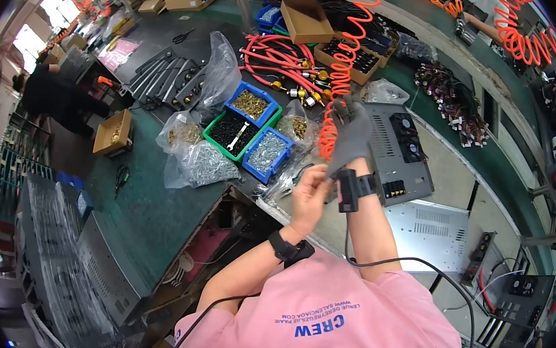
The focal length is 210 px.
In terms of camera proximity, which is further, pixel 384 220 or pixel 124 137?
pixel 124 137

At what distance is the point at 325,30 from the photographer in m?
0.750

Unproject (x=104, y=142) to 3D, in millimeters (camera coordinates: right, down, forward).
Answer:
(-840, -156, 721)

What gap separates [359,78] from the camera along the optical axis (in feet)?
2.283

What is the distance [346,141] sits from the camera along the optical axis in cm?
34.9

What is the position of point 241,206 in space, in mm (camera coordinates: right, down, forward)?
(-185, 164, 1016)

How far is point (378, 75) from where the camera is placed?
779 mm

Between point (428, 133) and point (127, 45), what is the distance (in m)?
2.145

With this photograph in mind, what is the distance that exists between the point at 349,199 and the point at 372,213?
6.4 centimetres

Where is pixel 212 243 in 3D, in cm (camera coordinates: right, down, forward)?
(-35.3, 37.3, 102.0)

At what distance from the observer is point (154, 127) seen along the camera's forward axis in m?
0.795

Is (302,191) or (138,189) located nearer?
(302,191)

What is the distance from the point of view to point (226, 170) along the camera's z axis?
2.140 ft

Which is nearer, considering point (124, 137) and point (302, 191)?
point (302, 191)

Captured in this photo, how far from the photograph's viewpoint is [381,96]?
2.234ft

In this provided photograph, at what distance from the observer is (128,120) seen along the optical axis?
27.58 inches

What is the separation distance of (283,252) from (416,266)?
0.558 m

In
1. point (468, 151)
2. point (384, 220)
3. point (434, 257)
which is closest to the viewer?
point (384, 220)

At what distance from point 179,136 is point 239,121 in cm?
22.6

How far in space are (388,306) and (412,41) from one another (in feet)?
3.824

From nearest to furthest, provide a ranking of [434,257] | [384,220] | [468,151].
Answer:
[384,220] → [434,257] → [468,151]

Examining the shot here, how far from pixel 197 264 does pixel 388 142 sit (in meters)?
1.075

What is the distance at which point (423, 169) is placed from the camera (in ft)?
2.069
